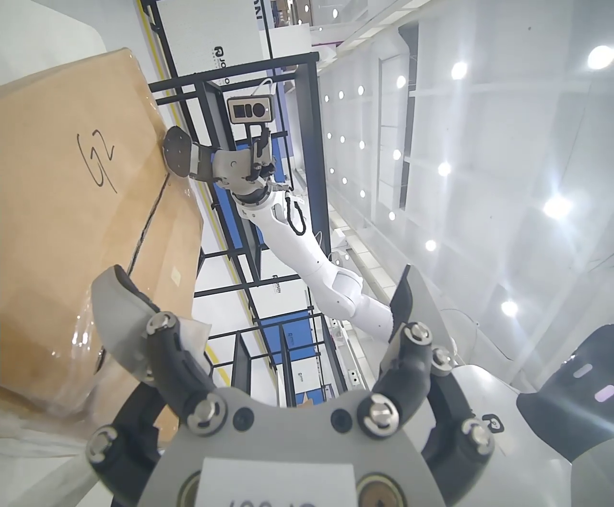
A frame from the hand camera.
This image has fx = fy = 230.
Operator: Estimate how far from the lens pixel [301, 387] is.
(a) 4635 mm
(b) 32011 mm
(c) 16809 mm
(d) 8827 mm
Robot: (a)
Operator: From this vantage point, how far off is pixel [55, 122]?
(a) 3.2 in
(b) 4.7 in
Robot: (b)
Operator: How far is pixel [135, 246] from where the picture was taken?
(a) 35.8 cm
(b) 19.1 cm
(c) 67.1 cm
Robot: (b)
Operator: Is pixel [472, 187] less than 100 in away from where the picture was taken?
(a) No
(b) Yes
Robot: (a)
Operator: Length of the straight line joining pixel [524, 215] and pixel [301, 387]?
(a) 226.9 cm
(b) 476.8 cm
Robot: (b)
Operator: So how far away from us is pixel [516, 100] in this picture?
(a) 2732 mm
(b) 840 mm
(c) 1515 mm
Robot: (a)
